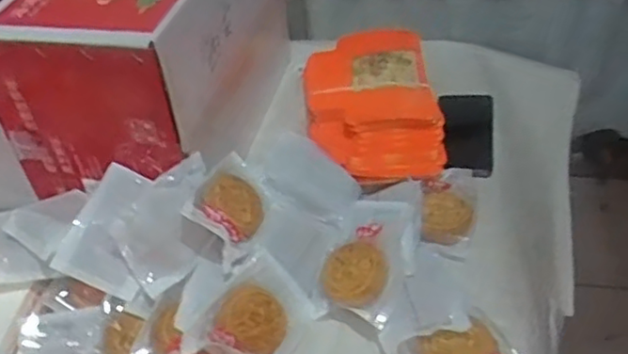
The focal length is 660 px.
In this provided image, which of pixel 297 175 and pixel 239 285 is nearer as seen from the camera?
pixel 239 285

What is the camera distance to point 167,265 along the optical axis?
2.121 ft

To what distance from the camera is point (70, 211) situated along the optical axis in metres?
0.733

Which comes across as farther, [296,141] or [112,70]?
[296,141]

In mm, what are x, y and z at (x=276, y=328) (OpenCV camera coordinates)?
(-36, 146, 634)

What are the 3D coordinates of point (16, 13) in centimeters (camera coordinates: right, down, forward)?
(-29.4, -16.1, 64.9)

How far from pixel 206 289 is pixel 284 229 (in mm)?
119

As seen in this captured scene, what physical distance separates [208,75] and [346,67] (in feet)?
0.854

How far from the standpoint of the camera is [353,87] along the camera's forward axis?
2.919 feet

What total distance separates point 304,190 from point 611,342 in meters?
0.971

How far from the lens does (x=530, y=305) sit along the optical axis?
2.264 feet

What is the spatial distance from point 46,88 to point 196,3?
17.3 centimetres

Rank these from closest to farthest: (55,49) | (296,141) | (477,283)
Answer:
(55,49)
(477,283)
(296,141)

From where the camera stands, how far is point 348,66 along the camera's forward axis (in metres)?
0.932

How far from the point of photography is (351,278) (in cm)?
66.4

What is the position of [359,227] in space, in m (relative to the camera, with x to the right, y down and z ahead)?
(0.049, 0.054, 0.709)

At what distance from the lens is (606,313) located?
143.9 centimetres

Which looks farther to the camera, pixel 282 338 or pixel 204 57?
pixel 204 57

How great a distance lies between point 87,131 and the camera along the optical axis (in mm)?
684

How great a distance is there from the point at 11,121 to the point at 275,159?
28.5 centimetres

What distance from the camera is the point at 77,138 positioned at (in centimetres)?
69.5

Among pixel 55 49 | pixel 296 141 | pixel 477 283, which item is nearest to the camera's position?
pixel 55 49

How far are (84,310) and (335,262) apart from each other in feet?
0.847
